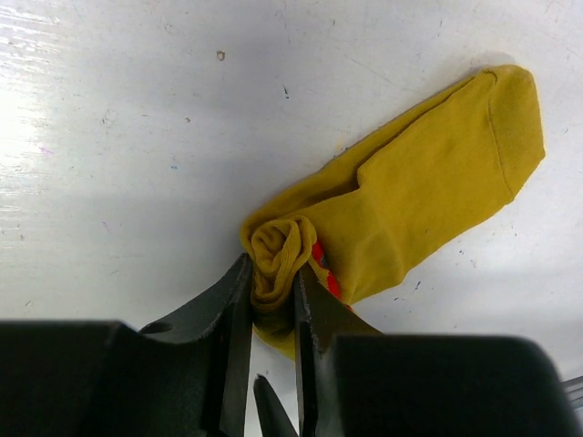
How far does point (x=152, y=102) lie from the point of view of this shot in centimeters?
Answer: about 11.1 cm
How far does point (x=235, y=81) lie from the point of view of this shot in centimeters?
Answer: about 11.7 cm
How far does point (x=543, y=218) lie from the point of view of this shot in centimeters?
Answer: about 23.3 cm
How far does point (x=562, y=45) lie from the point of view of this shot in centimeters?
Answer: about 16.4 cm
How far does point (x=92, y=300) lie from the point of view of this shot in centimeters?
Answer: about 13.7 cm
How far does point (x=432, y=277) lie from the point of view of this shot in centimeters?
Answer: about 21.7 cm
